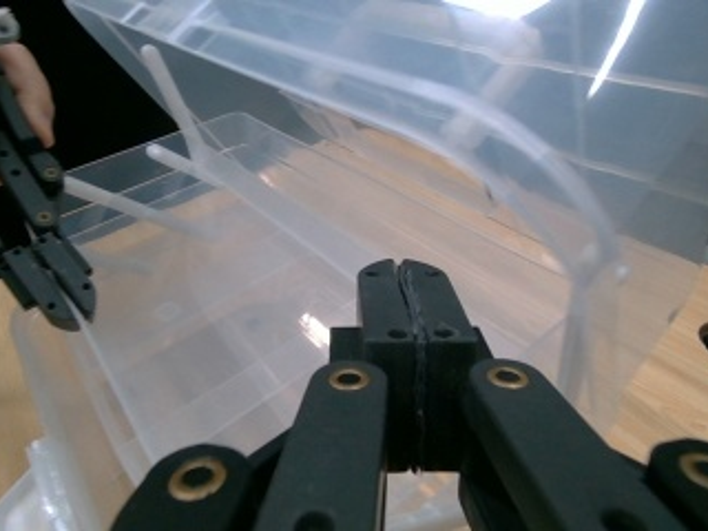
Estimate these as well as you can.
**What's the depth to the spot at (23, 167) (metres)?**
0.211 m.

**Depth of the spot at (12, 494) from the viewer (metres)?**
0.255 m.

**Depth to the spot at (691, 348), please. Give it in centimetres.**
37.9 cm.

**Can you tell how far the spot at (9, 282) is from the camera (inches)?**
7.8 in.

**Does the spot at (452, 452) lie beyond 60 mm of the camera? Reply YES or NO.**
YES.

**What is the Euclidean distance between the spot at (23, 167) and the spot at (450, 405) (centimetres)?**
22.0 cm.

